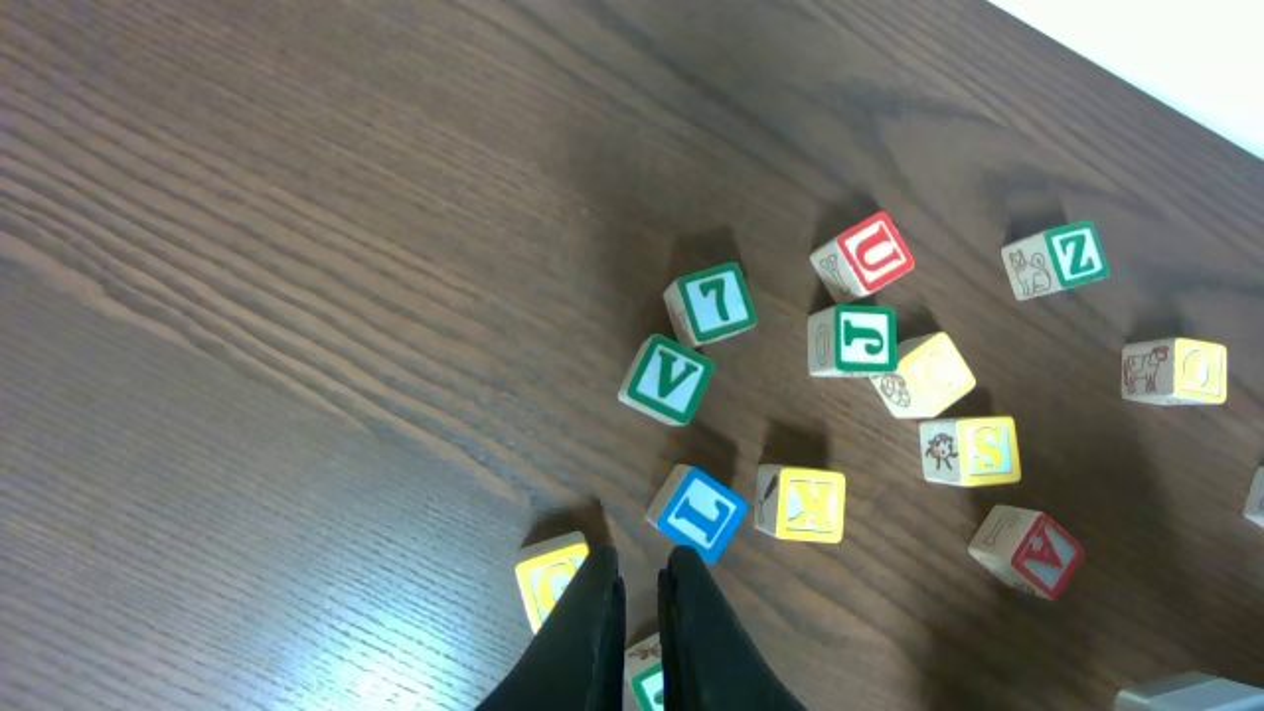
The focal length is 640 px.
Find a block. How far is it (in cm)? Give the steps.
Position in the image: (696, 514)
Edge pixels: (662, 489), (734, 535)
Span in the image = sqrt((734 - 662)^2 + (535 - 489)^2) = 85 px
True span ≈ 3.5 cm
Depth = focal length * true span / span in the image = 640 * 3.5 / 85 = 26.4 cm
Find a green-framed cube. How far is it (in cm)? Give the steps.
Position in the image: (713, 315)
Edge pixels: (699, 271), (721, 339)
Span in the image = sqrt((721 - 699)^2 + (339 - 271)^2) = 71 px
True span ≈ 3.1 cm
Depth = focal length * true span / span in the image = 640 * 3.1 / 71 = 27.9 cm
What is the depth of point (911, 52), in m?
0.34
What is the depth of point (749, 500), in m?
0.30
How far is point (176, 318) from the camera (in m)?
0.27
